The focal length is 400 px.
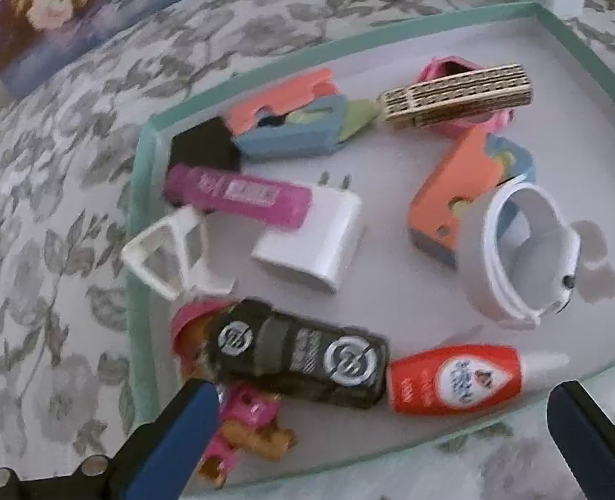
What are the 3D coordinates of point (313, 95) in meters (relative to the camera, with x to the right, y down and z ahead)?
(0.001, -0.092, 0.223)

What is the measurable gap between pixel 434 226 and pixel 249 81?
15.9cm

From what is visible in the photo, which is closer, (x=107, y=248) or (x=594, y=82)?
(x=594, y=82)

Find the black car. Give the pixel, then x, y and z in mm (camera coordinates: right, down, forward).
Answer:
(302, 360), at (-2, 38, 135)

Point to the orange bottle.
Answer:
(457, 382)

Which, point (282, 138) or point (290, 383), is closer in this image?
point (290, 383)

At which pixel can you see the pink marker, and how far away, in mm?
[238, 192], 177 mm

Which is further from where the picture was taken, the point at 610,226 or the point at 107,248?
the point at 107,248

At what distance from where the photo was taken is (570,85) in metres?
0.20

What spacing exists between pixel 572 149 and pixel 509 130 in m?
0.04

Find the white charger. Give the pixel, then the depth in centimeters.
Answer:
(318,240), 16.8 centimeters

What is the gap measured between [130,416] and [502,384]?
0.19 m

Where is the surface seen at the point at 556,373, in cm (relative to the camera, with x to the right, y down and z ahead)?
(10.1, 5.1, 13.4)

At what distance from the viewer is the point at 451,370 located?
0.445 feet

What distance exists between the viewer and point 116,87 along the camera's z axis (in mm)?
351

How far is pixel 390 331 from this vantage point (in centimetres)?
16.9

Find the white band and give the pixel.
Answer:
(521, 257)

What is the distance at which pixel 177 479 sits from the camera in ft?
0.27

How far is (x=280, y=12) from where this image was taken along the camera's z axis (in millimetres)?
320

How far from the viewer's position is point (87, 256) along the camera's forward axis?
25.7 cm

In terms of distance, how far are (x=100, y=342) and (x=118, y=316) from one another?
0.02 meters

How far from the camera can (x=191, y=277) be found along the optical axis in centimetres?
18.0
